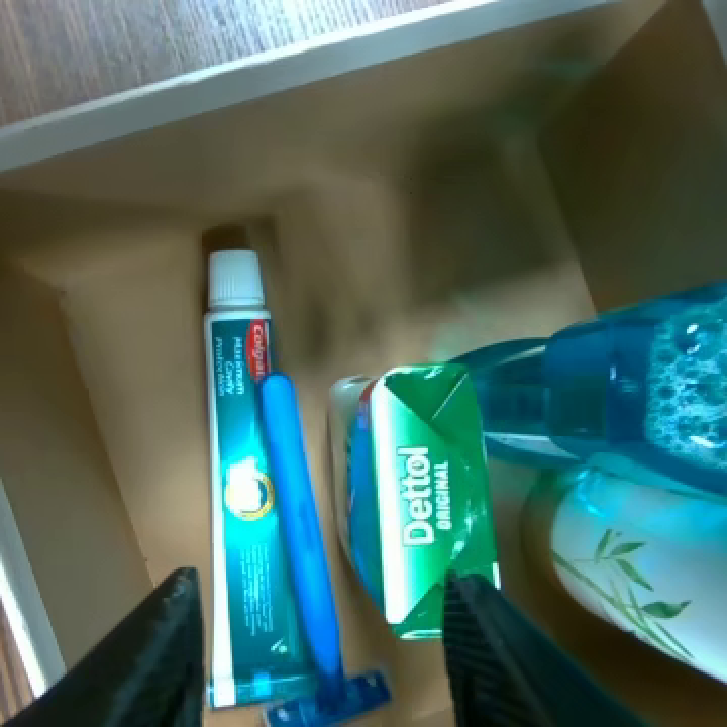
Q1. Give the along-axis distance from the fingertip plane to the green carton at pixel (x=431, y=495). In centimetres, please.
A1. 4.1 cm

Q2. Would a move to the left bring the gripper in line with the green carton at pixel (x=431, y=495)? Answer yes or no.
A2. no

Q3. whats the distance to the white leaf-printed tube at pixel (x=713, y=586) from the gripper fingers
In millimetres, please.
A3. 81 mm

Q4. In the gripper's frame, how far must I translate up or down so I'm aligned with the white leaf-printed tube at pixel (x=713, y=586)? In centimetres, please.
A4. 2.2 cm down

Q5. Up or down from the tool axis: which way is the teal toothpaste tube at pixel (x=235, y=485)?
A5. down

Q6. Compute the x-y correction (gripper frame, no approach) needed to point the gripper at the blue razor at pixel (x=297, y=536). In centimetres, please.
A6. 1.4 cm left, then 6.5 cm down

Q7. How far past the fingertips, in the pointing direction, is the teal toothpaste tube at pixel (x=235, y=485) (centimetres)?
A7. 10.0 cm

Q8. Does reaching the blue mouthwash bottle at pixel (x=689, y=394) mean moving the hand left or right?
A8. right

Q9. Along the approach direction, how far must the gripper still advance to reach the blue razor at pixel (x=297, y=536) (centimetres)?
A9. 9.4 cm

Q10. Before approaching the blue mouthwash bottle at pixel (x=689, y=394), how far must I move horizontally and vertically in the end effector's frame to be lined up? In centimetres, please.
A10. 5.4 cm right, then 2.5 cm up

